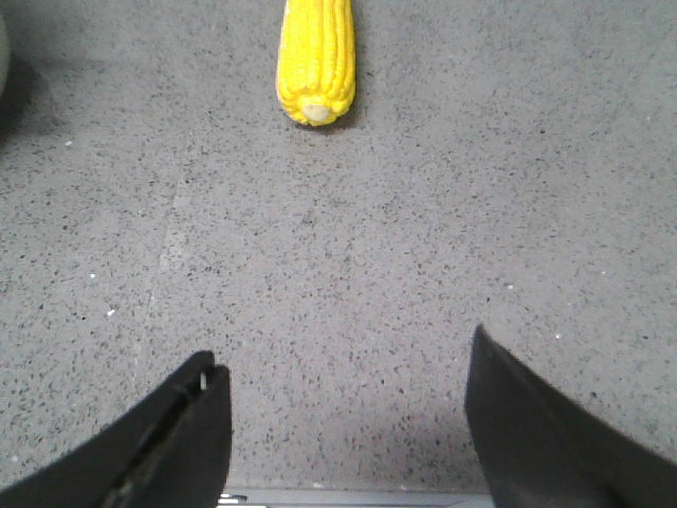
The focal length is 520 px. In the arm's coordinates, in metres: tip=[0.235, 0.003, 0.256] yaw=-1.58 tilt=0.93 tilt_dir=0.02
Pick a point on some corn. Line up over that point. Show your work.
Corn: at (315, 58)
Where the gripper would land: (363, 485)
Offset right in the picture ≈ -0.017 m
Offset up in the picture ≈ 0.238 m
Picture right, in the arm's axes = (cos(yaw), sin(yaw)) = (cos(-1.58), sin(-1.58)) = (-0.009, -1.000)
Picture up, in the arm's axes = (-sin(yaw), cos(yaw)) = (1.000, -0.009)
Move = offset right × picture right + offset up × picture up = -0.017 × (-0.009, -1.000) + 0.238 × (1.000, -0.009) = (0.238, 0.015) m
Goal = tip + move = (0.235, 0.003) + (0.238, 0.015) = (0.473, 0.018) m
Distance to move = √(0.238² + 0.015²) = 0.238 m
Already lined up (within 0.02 m)? 0.238 ≥ 0.02, so no
